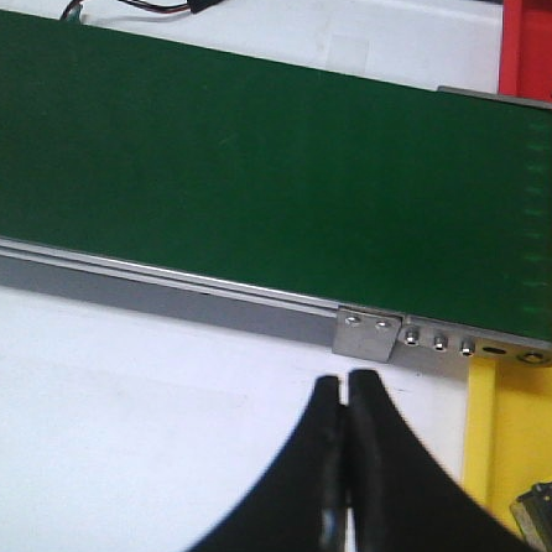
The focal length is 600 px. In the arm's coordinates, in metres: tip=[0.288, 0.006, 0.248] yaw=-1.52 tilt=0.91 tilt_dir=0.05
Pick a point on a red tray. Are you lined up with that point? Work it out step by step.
Red tray: pixel (531, 46)
Going straight down, the gripper lands at: (355, 551)
Offset right in the image ≈ 0.153 m
Offset up in the image ≈ 0.360 m
Image right, in the arm's axes = (cos(yaw), sin(yaw)) = (cos(-1.52), sin(-1.52)) = (0.051, -0.999)
Image up, in the arm's axes = (-sin(yaw), cos(yaw)) = (0.999, 0.051)
Move = offset right × image right + offset up × image up = 0.153 × (0.051, -0.999) + 0.360 × (0.999, 0.051) = (0.367, -0.134) m
Target = tip + move = (0.288, 0.006) + (0.367, -0.134) = (0.655, -0.128) m
Distance to move = √(0.367² + (-0.134)²) = 0.391 m
Lined up (within 0.02 m)? 0.391 ≥ 0.02, so no
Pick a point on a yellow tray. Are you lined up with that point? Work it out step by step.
Yellow tray: pixel (494, 468)
Going straight down, the gripper lands at: (355, 551)
Offset right in the image ≈ 0.078 m
Offset up in the image ≈ 0.039 m
Image right, in the arm's axes = (cos(yaw), sin(yaw)) = (cos(-1.52), sin(-1.52)) = (0.051, -0.999)
Image up, in the arm's axes = (-sin(yaw), cos(yaw)) = (0.999, 0.051)
Move = offset right × image right + offset up × image up = 0.078 × (0.051, -0.999) + 0.039 × (0.999, 0.051) = (0.043, -0.076) m
Target = tip + move = (0.288, 0.006) + (0.043, -0.076) = (0.331, -0.070) m
Distance to move = √(0.043² + (-0.076)²) = 0.087 m
Lined up (within 0.02 m)? 0.087 ≥ 0.02, so no
